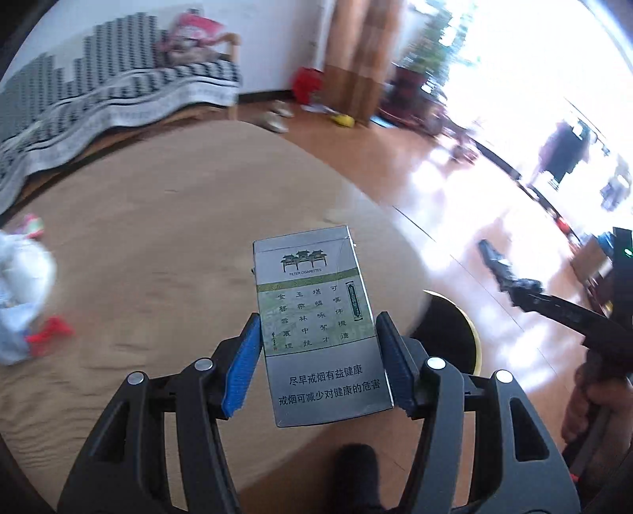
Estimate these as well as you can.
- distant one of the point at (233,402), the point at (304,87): the point at (304,87)
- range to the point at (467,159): 197 centimetres
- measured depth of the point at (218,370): 7 centimetres
